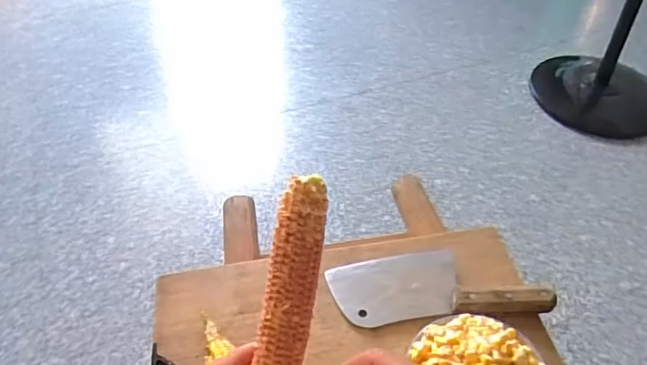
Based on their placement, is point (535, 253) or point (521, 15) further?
point (521, 15)

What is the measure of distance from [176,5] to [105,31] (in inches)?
10.07

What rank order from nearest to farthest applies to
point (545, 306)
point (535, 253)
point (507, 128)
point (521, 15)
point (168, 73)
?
point (545, 306) < point (535, 253) < point (507, 128) < point (168, 73) < point (521, 15)

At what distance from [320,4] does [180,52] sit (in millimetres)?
496

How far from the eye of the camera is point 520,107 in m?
1.311

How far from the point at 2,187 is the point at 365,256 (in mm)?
961

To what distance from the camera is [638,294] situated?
0.943m

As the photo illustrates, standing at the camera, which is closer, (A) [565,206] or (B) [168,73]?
(A) [565,206]

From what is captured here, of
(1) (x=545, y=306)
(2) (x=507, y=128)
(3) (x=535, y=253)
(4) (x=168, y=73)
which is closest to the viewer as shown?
(1) (x=545, y=306)

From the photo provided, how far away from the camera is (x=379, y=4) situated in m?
1.689

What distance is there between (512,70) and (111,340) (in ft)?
3.876

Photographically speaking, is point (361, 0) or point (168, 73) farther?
point (361, 0)

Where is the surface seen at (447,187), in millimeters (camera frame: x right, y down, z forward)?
(278, 10, 1139)

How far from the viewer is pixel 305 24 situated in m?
1.615

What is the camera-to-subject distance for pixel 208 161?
1.202m

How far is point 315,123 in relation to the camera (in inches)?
51.13

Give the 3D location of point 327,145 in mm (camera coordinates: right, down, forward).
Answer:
(9, -91, 1248)

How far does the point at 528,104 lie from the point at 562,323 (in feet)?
2.027

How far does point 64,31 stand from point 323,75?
847mm

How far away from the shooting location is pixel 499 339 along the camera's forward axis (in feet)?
1.358

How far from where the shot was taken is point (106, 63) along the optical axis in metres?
1.485

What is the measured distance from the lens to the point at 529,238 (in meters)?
1.045

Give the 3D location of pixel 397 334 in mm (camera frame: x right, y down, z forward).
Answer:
(74, 151, 505)
